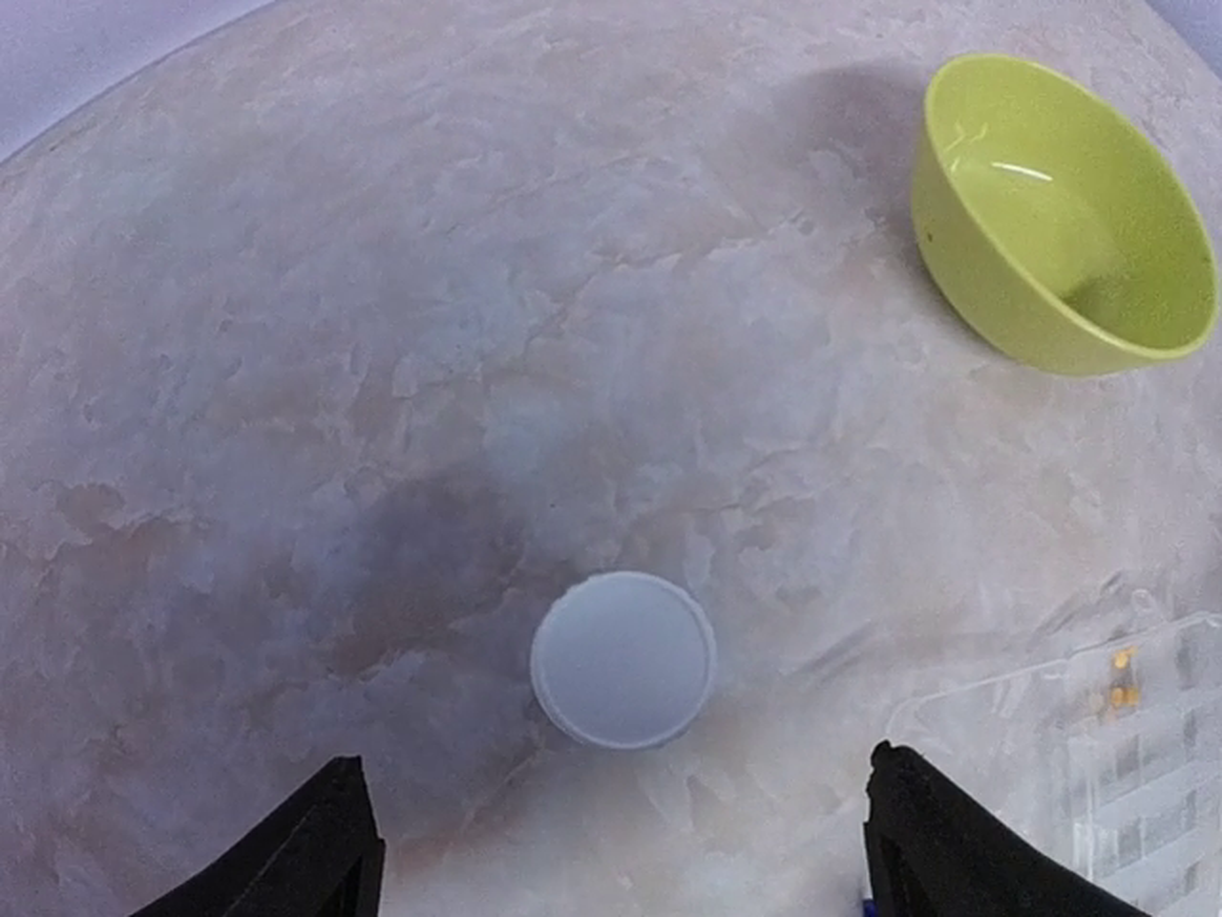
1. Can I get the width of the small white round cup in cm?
2.9 centimetres
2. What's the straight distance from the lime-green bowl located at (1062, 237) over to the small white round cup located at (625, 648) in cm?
21.1 centimetres
